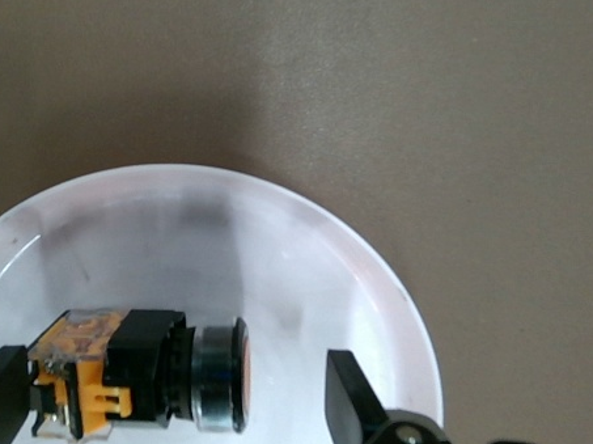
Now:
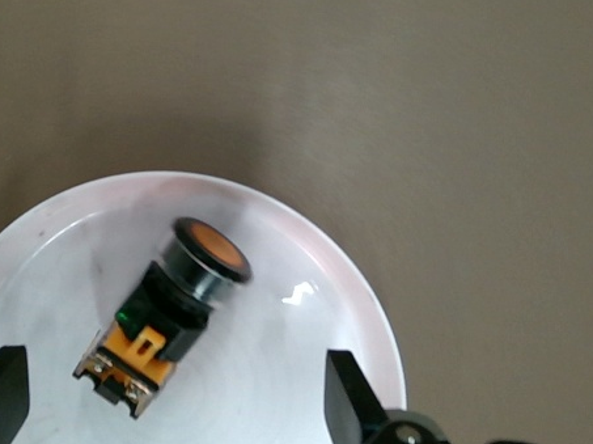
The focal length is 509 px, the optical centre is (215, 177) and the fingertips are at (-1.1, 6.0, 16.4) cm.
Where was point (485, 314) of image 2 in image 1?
[522, 298]
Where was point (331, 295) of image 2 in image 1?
[353, 288]
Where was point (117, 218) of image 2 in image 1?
[100, 217]
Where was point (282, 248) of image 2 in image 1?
[294, 239]
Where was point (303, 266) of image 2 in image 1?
[319, 258]
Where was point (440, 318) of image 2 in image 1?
[474, 304]
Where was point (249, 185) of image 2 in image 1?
[250, 172]
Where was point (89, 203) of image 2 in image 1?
[66, 203]
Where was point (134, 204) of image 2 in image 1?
[117, 202]
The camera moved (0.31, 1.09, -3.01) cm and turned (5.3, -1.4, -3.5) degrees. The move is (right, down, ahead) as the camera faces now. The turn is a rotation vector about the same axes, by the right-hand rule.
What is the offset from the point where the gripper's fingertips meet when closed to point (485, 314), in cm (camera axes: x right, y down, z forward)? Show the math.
Same point in image 1: (522, 298)
Lens distortion: small
With the camera's turn undone = (522, 298) rotated by (-5.3, 1.4, 3.5) degrees = (539, 371)
Disparity in y = 371 - 314 = 57 px
Pixels from centre = 371 - 177 = 194 px
Depth = (focal length · move down - pixels from centre · move ahead) / disparity = (509 · 1.09 - 194 · (-3.01)) / 57 = (554.81 - (-583.94)) / 57 = 1138.75 / 57 = 20.0 cm
Right of the camera = (x - centre x) · depth / focal length = (485 - 215) · 20.0 / 509 = 10.6 cm
Down from the camera = (y - centre y) · depth / focal length = (314 - 177) · 20.0 / 509 = 5.4 cm
Offset = (right, down, depth) - fingertips = (10.6, 5.4, 20.0) - (-1.1, 6.0, 16.4) = (11.7, -0.6, 3.6) cm
Between the fingers? no
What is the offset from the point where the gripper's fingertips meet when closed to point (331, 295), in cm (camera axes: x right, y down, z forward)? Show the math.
Same point in image 1: (353, 288)
Lens distortion: small
With the camera's turn undone = (353, 288) rotated by (-5.3, 1.4, 3.5) degrees = (361, 348)
Disparity in y = 348 - 295 = 53 px
Pixels from centre = 348 - 177 = 171 px
Depth = (focal length · move down - pixels from centre · move ahead) / disparity = (509 · 1.09 - 171 · (-3.01)) / 53 = (554.81 - (-514.71)) / 53 = 1069.52 / 53 = 20.2 cm
Right of the camera = (x - centre x) · depth / focal length = (331 - 215) · 20.2 / 509 = 4.6 cm
Down from the camera = (y - centre y) · depth / focal length = (295 - 177) · 20.2 / 509 = 4.7 cm
Offset = (right, down, depth) - fingertips = (4.6, 4.7, 20.2) - (-1.1, 6.0, 16.4) = (5.7, -1.3, 3.8) cm
Between the fingers? no
